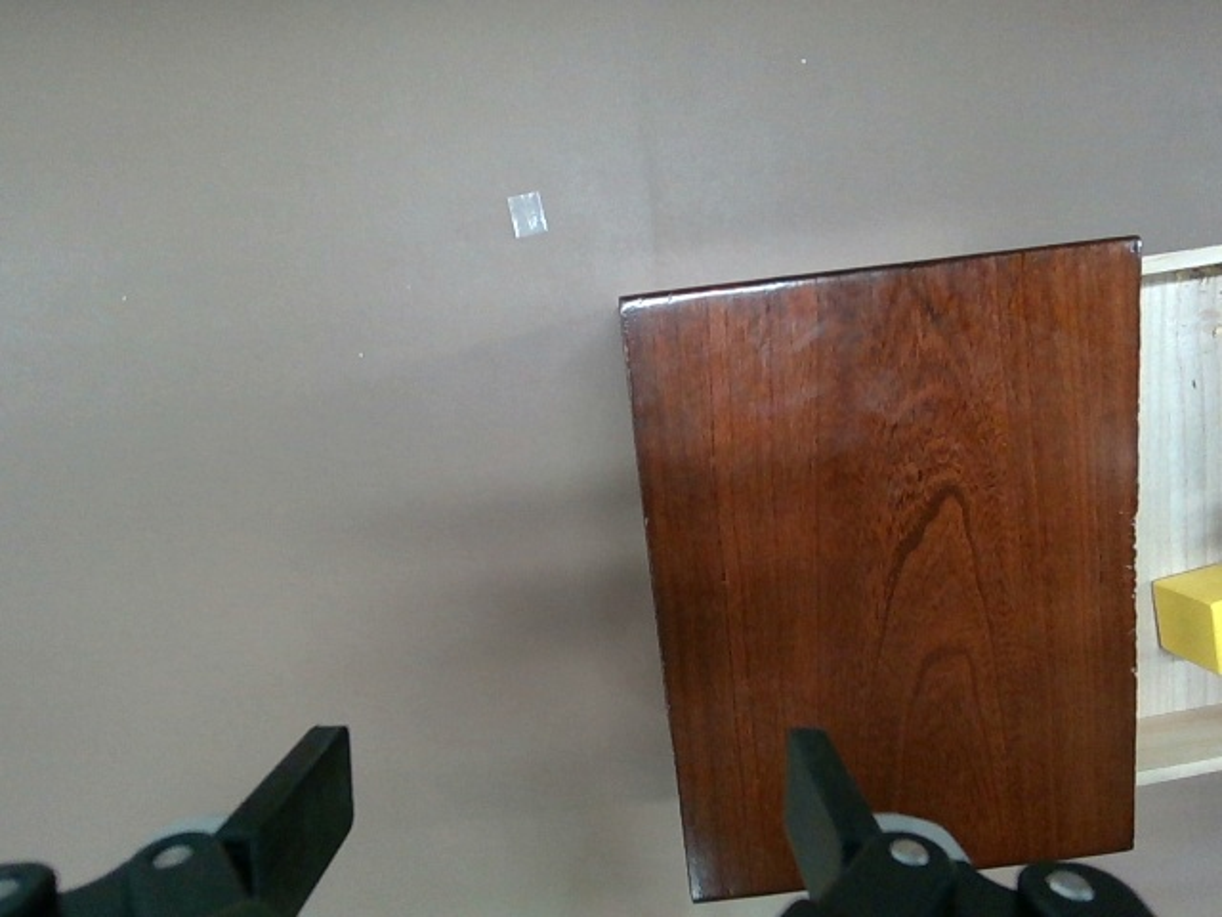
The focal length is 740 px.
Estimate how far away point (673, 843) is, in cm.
65.0
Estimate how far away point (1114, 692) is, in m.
0.402
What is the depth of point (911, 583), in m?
0.388
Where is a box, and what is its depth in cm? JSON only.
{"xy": [896, 574], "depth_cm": 38.7}
